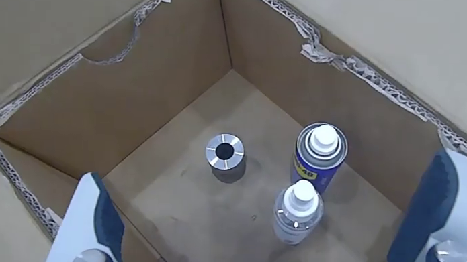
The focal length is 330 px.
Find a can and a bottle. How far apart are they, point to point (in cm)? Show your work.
Can: pixel (312, 165), depth ≈ 27.0 cm
Bottle: pixel (298, 210), depth ≈ 24.7 cm
Gap in the image plane ≈ 3.5 cm
Depth gap = 27.0 - 24.7 = 2.3 cm
Total distance = √(gap in the image plane² + depth gap²) = √(3.5² + 2.3²) = 4.2 cm
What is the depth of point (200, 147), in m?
0.377
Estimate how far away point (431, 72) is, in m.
0.226
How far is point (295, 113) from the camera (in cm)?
37.3
